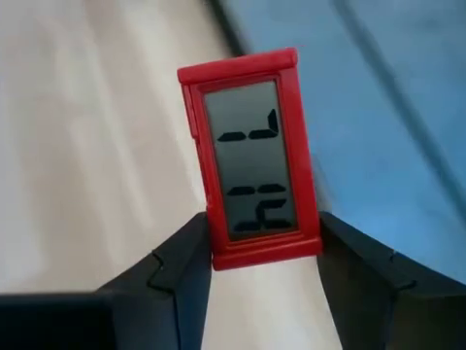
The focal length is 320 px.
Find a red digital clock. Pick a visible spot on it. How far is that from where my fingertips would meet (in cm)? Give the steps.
Where the fingertips would meet: pixel (268, 227), depth ≈ 10.9 cm
Red digital clock: pixel (242, 96), depth ≈ 9.3 cm
Forward = object depth - fingertip depth = 9.3 - 10.9 = -1.6 cm
Right of the fingertips ≈ -0.9 cm
Down from the fingertips ≈ -4.1 cm
Total distance = √(forward² + right² + down²) = √((-1.6)² + (-0.9)² + (-4.1)²) = 4.5 cm
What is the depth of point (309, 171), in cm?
9.5
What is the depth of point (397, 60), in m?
1.70
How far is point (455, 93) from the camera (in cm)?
172.4
